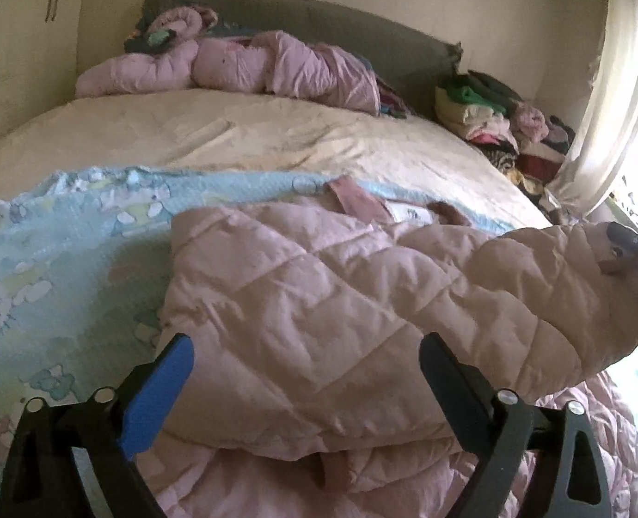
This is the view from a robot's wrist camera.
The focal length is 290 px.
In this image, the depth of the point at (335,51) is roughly 38 in.
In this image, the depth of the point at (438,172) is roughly 28 in.
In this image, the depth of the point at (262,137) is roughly 23 in.
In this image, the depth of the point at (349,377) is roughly 5 in.
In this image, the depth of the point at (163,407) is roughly 3 in.
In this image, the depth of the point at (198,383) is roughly 5 in.
